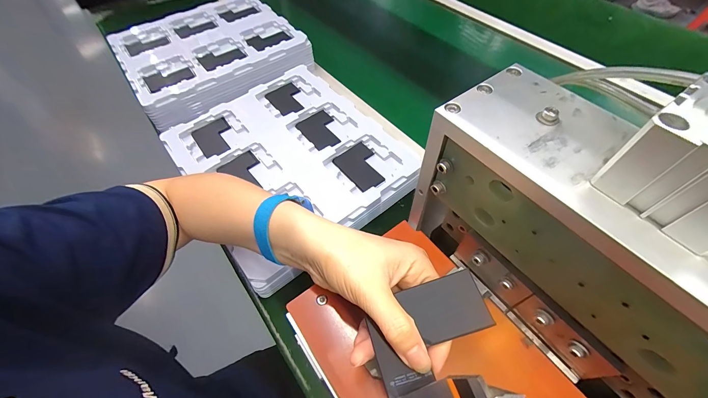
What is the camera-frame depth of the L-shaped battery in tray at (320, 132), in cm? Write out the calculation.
Opposite edges: (315, 113), (333, 146)
Real size across the line of sight ~ 6.0 cm
Size in pixels = sqrt((333 - 315)**2 + (146 - 113)**2) = 38 px
Focal length ~ 300 px
Depth = focal length * real size / size in pixels = 300 * 6.0 / 38 = 47.4 cm
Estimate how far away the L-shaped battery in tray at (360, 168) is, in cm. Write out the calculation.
Opposite edges: (351, 147), (376, 186)
Real size across the line of sight ~ 6.8 cm
Size in pixels = sqrt((376 - 351)**2 + (186 - 147)**2) = 46 px
Depth = focal length * real size / size in pixels = 300 * 6.8 / 46 = 44.3 cm
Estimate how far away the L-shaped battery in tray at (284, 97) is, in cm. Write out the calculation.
Opposite edges: (271, 104), (300, 90)
Real size across the line of sight ~ 5.5 cm
Size in pixels = sqrt((300 - 271)**2 + (104 - 90)**2) = 32 px
Depth = focal length * real size / size in pixels = 300 * 5.5 / 32 = 51.6 cm
